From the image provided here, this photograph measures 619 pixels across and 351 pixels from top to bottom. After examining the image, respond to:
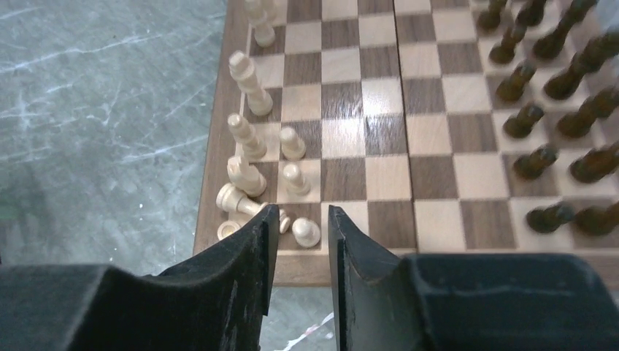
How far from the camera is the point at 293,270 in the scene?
196mm

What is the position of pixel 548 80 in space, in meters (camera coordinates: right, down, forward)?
(0.162, -0.065, 0.217)

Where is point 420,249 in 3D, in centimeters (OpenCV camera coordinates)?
(6.4, 4.5, 19.0)

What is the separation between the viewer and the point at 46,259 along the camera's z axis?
0.247m

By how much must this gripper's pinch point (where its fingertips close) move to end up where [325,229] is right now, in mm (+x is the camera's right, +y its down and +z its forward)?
(13, 17, 53)

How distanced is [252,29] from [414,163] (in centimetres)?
17.5

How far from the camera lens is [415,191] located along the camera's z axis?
0.664ft

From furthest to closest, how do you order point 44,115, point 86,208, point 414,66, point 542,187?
point 44,115, point 86,208, point 414,66, point 542,187

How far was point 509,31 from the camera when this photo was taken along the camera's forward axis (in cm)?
20.6

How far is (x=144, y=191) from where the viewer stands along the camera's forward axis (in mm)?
256

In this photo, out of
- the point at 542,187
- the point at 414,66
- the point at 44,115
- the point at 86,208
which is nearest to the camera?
the point at 542,187

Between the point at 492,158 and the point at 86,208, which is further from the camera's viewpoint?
the point at 86,208

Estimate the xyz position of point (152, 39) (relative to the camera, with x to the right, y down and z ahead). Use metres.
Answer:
(-0.162, -0.134, 0.313)

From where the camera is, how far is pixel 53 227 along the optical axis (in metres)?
0.256

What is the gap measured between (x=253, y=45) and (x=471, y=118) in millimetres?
177

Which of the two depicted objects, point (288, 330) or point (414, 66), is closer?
point (288, 330)

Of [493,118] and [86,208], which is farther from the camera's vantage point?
[86,208]

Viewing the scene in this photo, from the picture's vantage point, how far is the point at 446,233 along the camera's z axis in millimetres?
191

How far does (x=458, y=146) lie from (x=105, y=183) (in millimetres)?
278

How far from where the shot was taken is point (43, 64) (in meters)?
0.320

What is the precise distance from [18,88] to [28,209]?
136 millimetres

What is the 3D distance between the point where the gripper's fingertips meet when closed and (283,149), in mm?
75

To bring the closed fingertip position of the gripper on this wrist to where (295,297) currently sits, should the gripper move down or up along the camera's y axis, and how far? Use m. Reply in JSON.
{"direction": "down", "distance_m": 0.065}

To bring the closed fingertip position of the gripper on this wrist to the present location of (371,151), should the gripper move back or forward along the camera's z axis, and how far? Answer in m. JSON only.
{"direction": "forward", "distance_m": 0.066}

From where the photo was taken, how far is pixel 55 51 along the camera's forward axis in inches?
12.76

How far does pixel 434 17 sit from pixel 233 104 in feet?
0.562

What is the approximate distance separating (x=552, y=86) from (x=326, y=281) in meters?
0.195
